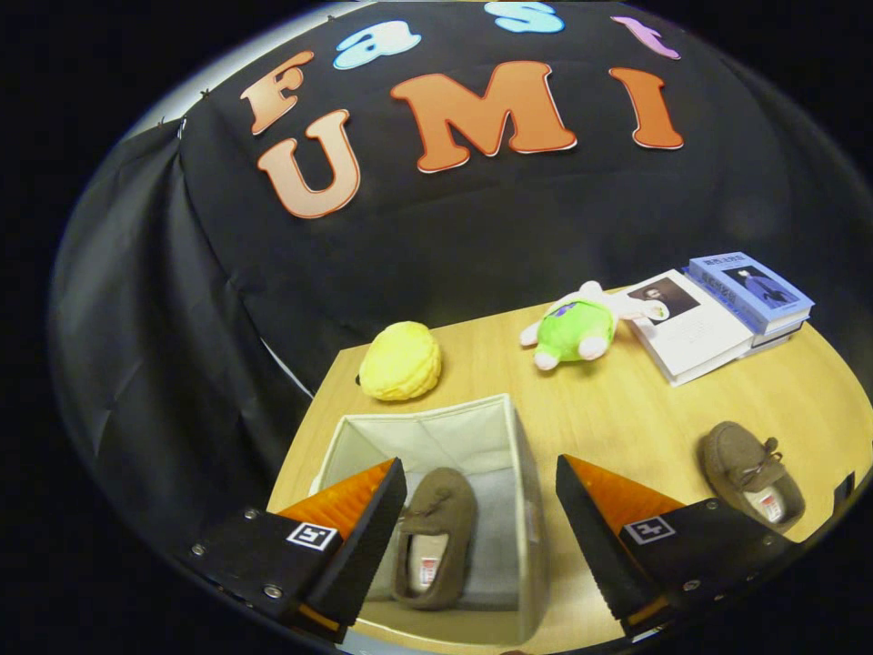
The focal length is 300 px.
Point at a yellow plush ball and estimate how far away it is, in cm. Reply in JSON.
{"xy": [401, 362], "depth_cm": 48.8}
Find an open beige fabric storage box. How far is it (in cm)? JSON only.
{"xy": [436, 425], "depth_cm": 29.0}
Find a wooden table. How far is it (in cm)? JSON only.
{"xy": [617, 410], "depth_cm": 39.0}
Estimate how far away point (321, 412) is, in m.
0.569
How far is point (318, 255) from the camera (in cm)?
69.1
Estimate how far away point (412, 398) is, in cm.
53.5
